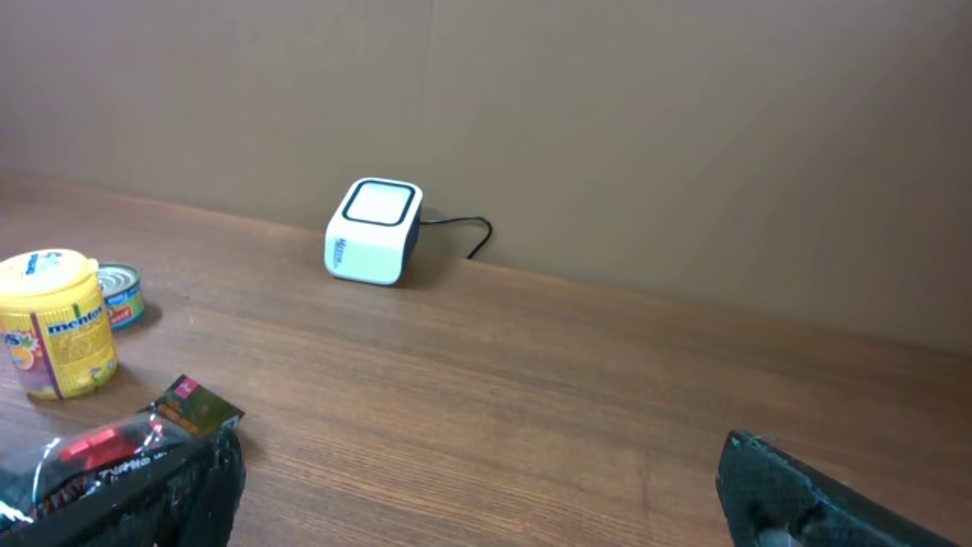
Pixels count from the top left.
gripper to the yellow can: go left or go right?
Answer:
left
In this picture, how far from the camera is the yellow can, in millimetres?
Answer:
318 mm
